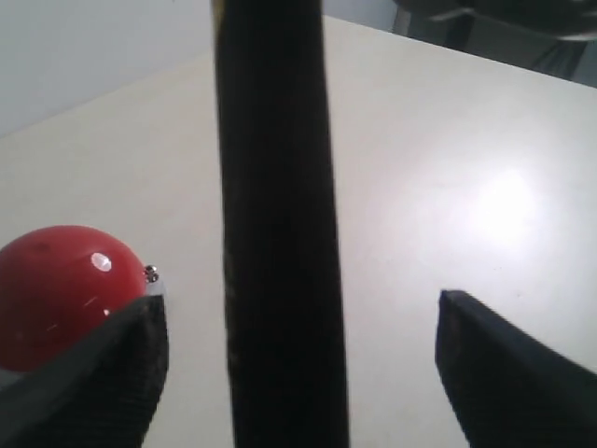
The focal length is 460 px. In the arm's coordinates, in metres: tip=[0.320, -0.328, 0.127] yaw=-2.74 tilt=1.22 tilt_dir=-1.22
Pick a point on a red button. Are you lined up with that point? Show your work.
Red button: at (60, 290)
Spot straight below the gripper: below the image
Offset right in the image ≈ -0.105 m
Offset up in the image ≈ 0.073 m
Image right, in the arm's axes = (cos(yaw), sin(yaw)) = (cos(-2.74), sin(-2.74)) = (-0.920, -0.391)
Image up, in the arm's axes = (-sin(yaw), cos(yaw)) = (0.391, -0.920)
Move = offset right × image right + offset up × image up = -0.105 × (-0.920, -0.391) + 0.073 × (0.391, -0.920) = (0.125, -0.026) m
Target = tip + move = (0.320, -0.328) + (0.125, -0.026) = (0.445, -0.354) m
Distance to move = √(0.125² + (-0.026)²) = 0.128 m
Lined up (within 0.02 m)? 0.128 ≥ 0.02, so no
